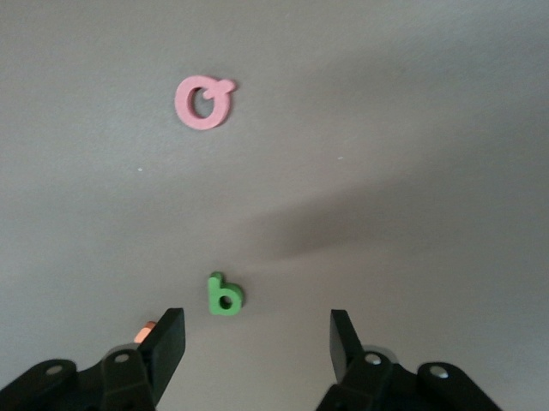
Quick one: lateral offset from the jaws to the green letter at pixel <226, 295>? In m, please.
0.029m to the left

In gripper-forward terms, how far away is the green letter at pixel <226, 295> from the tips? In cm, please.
8.9cm

